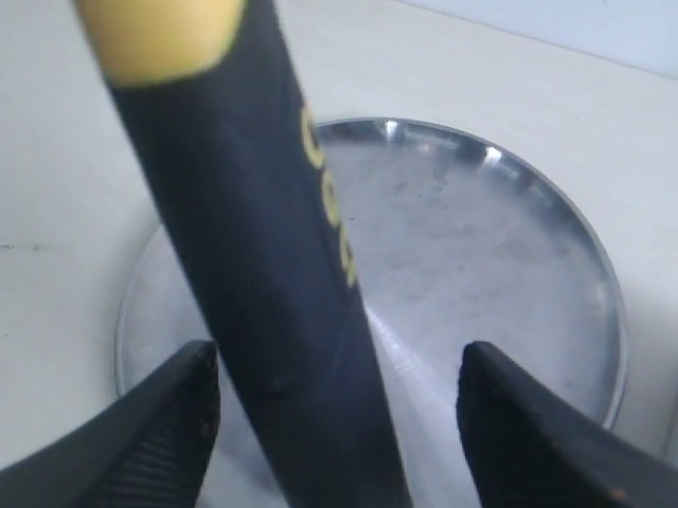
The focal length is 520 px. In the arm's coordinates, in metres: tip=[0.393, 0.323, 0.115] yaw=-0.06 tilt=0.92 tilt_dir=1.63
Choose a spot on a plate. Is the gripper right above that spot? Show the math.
Plate: pixel (474, 251)
Spot straight below the gripper: (376, 468)
Gap right in the image ≈ 0.060 m
Gap up in the image ≈ 0.114 m
Image right, in the arm's axes = (cos(yaw), sin(yaw)) = (cos(-0.06), sin(-0.06)) = (0.998, -0.060)
Image up, in the arm's axes = (-sin(yaw), cos(yaw)) = (0.060, 0.998)
Move = gap right × image right + gap up × image up = 0.060 × (0.998, -0.060) + 0.114 × (0.060, 0.998) = (0.067, 0.110) m
New position = tip + move = (0.393, 0.323) + (0.067, 0.110) = (0.460, 0.433) m
Distance to move = √(0.067² + 0.110²) = 0.129 m
Lined up (within 0.02 m)? 0.129 ≥ 0.02, so no
